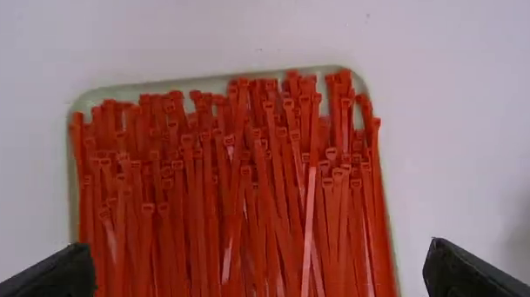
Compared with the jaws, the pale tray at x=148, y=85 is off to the left.
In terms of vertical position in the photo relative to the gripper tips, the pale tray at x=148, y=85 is further up.
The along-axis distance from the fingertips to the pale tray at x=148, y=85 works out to 21.4 centimetres.
